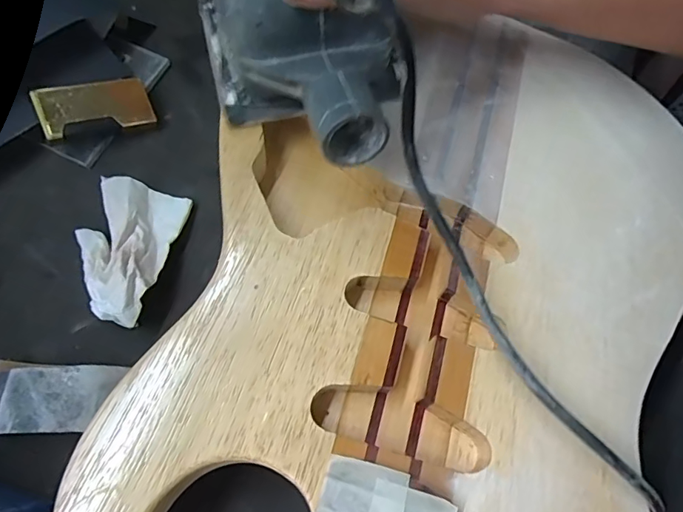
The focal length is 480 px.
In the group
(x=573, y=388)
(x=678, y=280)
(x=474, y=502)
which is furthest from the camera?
(x=678, y=280)

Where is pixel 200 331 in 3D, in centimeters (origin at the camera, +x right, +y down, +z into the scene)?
(-7.1, 3.7, 23.9)

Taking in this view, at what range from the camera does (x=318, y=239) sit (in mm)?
264

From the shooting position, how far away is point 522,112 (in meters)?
0.318

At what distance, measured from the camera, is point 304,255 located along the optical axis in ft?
0.854

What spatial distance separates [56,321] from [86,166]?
10.7cm

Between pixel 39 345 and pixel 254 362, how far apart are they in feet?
0.473

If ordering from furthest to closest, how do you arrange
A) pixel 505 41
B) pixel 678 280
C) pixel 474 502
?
pixel 505 41, pixel 678 280, pixel 474 502

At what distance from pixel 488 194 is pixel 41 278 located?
27.8 cm

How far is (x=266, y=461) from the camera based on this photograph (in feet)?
0.713

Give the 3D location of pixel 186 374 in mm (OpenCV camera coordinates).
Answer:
(-75, 57, 230)

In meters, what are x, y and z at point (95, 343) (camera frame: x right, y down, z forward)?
(-0.146, 0.052, 0.286)

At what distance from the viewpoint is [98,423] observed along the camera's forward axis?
22.0cm

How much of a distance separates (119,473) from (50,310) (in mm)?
129

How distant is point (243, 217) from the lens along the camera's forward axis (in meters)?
0.268

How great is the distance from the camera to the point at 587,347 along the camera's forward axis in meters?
0.250

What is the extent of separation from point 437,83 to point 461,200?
8.7 cm

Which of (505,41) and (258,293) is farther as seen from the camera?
(505,41)

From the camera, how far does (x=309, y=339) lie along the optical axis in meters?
0.242

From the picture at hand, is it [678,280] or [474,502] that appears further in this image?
[678,280]

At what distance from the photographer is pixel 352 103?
8.96 inches

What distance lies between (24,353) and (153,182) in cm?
12.8

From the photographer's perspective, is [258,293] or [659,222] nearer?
[258,293]
